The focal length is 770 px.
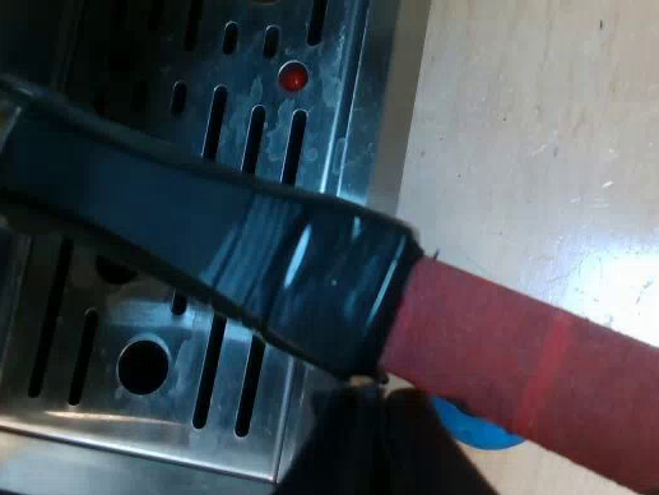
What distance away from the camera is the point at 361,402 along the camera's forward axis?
0.105 m

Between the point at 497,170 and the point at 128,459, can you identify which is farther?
the point at 497,170

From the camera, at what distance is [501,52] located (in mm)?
323

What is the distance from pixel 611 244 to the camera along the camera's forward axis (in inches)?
11.80

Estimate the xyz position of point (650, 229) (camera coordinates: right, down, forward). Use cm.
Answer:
(12.5, -0.7, 29.8)

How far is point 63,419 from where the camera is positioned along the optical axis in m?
0.276

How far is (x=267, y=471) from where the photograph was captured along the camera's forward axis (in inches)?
10.11

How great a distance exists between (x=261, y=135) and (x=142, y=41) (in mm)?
61

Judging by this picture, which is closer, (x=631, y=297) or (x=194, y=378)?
(x=194, y=378)

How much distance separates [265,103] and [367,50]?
0.041 meters

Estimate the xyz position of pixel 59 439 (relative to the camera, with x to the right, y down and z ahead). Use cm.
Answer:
(-9.4, 6.7, 27.5)

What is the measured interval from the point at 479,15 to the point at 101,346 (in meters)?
0.203

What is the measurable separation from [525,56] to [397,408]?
9.83 inches

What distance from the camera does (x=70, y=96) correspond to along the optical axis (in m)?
0.300

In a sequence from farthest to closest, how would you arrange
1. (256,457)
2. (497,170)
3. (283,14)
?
(497,170) → (283,14) → (256,457)

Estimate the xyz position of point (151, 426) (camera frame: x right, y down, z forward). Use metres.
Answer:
(-0.061, 0.062, 0.268)

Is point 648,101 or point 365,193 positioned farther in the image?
point 648,101

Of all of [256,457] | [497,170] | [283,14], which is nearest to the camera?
[256,457]

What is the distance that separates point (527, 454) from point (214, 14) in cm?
20.3

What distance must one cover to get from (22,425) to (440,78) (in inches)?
8.31

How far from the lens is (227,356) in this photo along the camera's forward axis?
26.7cm

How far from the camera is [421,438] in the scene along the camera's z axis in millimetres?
94

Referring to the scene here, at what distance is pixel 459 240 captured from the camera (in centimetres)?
31.3
